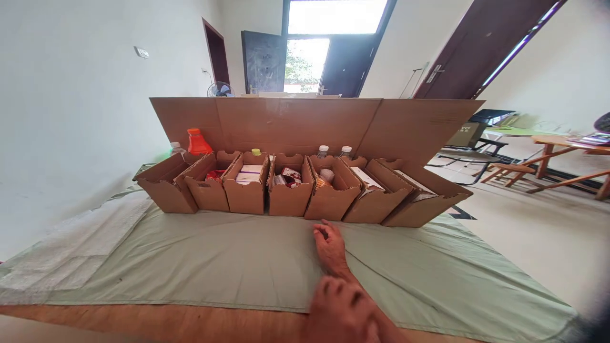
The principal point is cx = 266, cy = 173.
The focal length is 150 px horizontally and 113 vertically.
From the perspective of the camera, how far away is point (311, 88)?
7.24 meters

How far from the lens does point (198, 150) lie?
1.950 feet

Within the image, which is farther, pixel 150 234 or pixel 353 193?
pixel 150 234

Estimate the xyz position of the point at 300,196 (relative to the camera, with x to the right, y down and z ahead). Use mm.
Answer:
(96, 88, 424)

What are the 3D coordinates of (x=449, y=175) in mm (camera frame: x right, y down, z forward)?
(2434, 53, 2007)

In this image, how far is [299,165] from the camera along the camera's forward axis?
588 mm

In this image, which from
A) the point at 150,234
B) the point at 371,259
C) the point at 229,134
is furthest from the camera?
the point at 229,134

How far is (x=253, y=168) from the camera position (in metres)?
0.58

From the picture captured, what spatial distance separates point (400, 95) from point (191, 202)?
4709mm

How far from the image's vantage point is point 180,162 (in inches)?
23.33

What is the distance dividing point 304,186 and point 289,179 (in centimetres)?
14.1

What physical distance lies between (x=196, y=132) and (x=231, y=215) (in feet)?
1.36

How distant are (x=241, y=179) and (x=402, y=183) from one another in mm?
456

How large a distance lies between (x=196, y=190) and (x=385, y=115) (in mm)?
673

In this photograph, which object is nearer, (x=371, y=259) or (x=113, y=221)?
(x=371, y=259)

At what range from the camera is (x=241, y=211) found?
50.0 centimetres

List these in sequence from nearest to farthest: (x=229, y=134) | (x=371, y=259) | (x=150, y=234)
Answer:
1. (x=371, y=259)
2. (x=150, y=234)
3. (x=229, y=134)

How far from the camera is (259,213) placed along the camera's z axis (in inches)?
19.56

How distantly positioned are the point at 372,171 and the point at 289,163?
29.0 cm

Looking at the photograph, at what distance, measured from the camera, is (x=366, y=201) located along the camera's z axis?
387 mm

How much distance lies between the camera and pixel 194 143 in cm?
57.5

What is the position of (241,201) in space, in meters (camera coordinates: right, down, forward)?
(-0.076, 0.118, 0.458)
